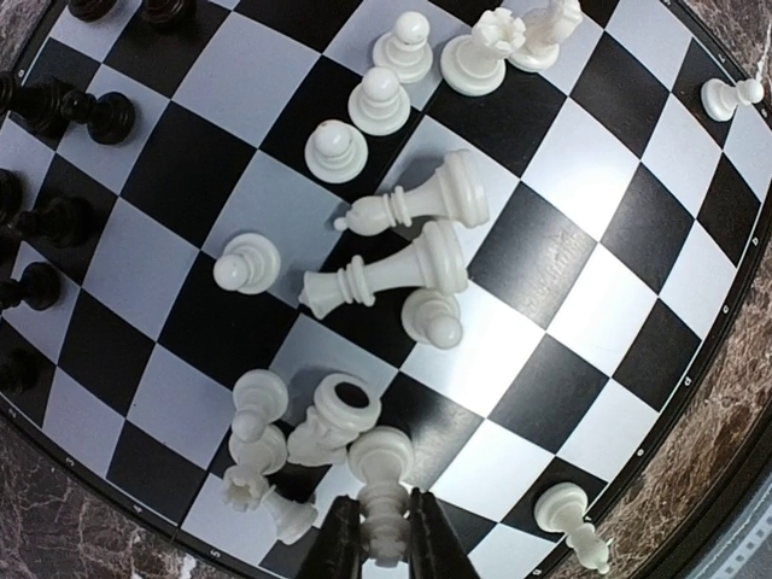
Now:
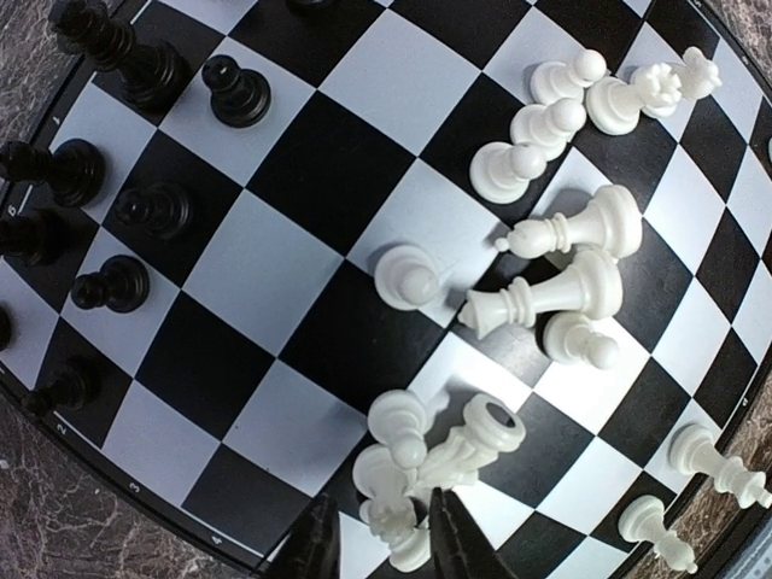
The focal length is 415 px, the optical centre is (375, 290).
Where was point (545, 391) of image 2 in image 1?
[414, 371]
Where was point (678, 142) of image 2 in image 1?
[568, 96]
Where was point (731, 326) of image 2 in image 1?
[658, 296]
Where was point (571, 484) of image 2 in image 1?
[464, 468]
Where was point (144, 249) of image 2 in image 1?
[53, 255]
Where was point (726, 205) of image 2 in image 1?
[641, 161]
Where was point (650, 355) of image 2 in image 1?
[545, 331]
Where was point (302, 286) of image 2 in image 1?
[168, 278]
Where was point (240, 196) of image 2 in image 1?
[116, 203]
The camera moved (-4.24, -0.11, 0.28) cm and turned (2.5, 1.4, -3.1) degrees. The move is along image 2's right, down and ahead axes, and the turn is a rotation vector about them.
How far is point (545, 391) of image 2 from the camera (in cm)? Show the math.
Same point in image 1: (414, 371)
Lens distortion: too large to triangulate
Estimated depth: about 11.1 cm
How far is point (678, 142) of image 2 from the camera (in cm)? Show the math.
Same point in image 1: (568, 96)
Lens distortion: too large to triangulate
Estimated depth: about 10.5 cm
